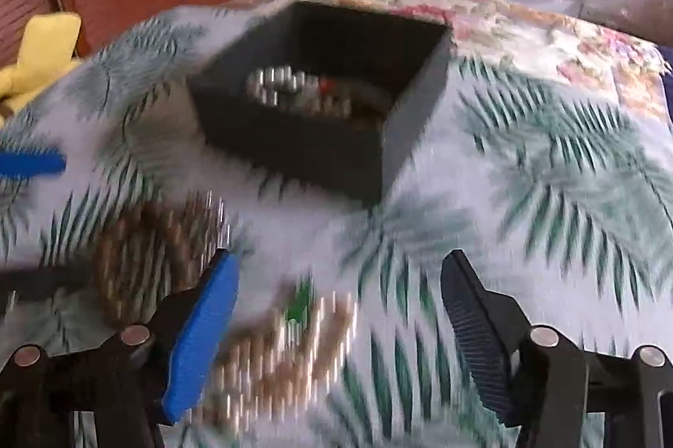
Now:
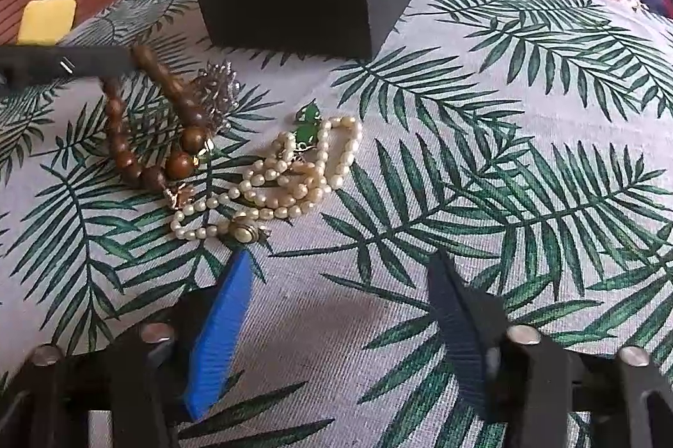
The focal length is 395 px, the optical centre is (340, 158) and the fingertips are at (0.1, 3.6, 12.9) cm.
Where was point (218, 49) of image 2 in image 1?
[212, 154]
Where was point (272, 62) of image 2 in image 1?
[270, 190]
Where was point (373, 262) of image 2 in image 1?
out of view
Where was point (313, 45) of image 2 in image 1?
[317, 179]
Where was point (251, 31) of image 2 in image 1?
[250, 150]
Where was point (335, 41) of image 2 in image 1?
[341, 183]
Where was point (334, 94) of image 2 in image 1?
[334, 261]
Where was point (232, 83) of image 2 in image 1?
[224, 228]
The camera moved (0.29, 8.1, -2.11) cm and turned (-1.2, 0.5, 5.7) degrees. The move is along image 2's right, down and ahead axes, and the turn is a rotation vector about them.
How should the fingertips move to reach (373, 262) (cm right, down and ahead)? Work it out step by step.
Match in image 1: out of view, so can't triangulate
Depth ≈ 14.0 cm
Right of the camera = (x - centre x) · depth / focal length = (373 - 340) · 14.0 / 395 = 1.2 cm
Down from the camera = (y - centre y) · depth / focal length = (262 - 158) · 14.0 / 395 = 3.7 cm
From the fingertips = (right, down, depth) - fingertips = (1.2, 3.7, 14.0) - (0.1, 3.6, 12.9) = (1.1, 0.1, 1.1) cm
Between the fingers? maybe
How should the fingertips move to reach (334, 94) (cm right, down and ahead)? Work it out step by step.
Match in image 1: (334, 261)
Lens distortion: small
Without the rotation = (334, 261) rotated by (1.2, -0.5, -5.7) degrees = (340, 252)
Shift in y = 252 - 94 = 158 px
Pixels from centre = 252 - 158 = 94 px
Depth = (focal length · move down - pixels from centre · move ahead) / shift = (395 · 8.1 - 94 · (-2.11)) / 158 = (3199.5 - (-198.34)) / 158 = 3397.84 / 158 = 21.5 cm
Right of the camera = (x - centre x) · depth / focal length = (334 - 340) · 21.5 / 395 = -0.3 cm
Down from the camera = (y - centre y) · depth / focal length = (94 - 158) · 21.5 / 395 = -3.5 cm
From the fingertips = (right, down, depth) - fingertips = (-0.3, -3.5, 21.5) - (0.1, 3.6, 12.9) = (-0.4, -7.1, 8.6) cm
Between the fingers? no
